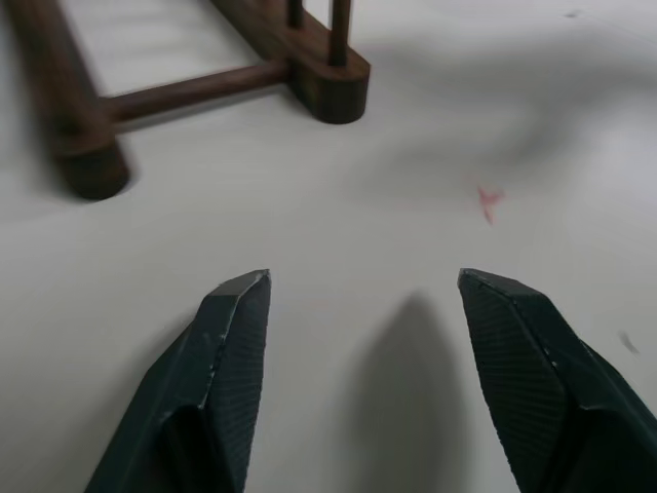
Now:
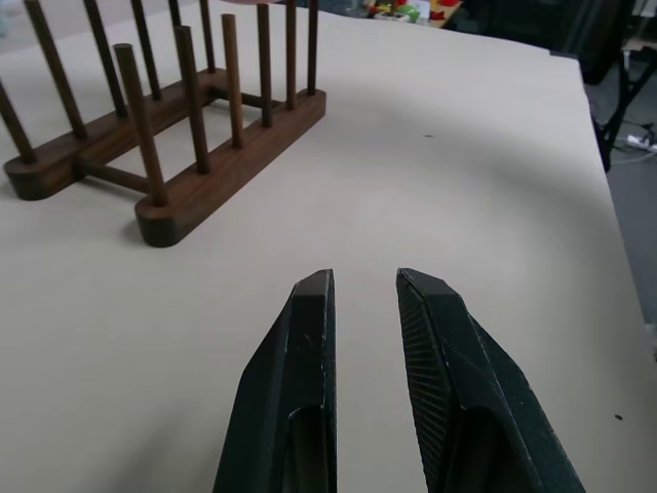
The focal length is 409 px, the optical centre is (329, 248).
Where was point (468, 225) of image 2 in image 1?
[600, 140]
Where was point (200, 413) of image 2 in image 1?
[183, 276]
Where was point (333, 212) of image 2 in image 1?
[419, 94]
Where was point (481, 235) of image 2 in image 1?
[617, 156]
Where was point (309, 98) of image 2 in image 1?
out of view
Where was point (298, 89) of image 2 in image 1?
out of view
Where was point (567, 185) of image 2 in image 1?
out of view
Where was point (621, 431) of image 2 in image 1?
out of view
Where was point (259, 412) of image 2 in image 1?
on the gripper
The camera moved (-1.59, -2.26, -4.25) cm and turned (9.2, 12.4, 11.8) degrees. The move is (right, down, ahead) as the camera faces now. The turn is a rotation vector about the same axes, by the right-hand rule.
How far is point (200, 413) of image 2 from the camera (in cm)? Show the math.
In image 1: (183, 276)
Lens distortion: small
Without the rotation = (183, 276) rotated by (-9.2, -12.4, -11.8) degrees = (84, 394)
Parallax in x = 84 − 200 = -116 px
Pixels from centre = 84 − 329 = -245 px
Depth = (focal length × move right − pixels from centre × move ahead) / parallax = (409 × (-1.59) − (-245) × (-4.25)) / (-116) = (-650.31 − 1041.25) / (-116) = -1691.56 / (-116) = 14.6 cm
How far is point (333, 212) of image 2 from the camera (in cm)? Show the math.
In image 1: (419, 94)
Lens distortion: small
Without the rotation = (419, 94) rotated by (-9.2, -12.4, -11.8) degrees = (303, 162)
Parallax in y = 162 − 212 = -50 px
Pixels from centre = 162 − 248 = -86 px
Depth = (focal length × move down − pixels from centre × move ahead) / parallax = (409 × (-2.26) − (-86) × (-4.25)) / (-50) = (-924.34 − 365.5) / (-50) = -1289.84 / (-50) = 25.8 cm
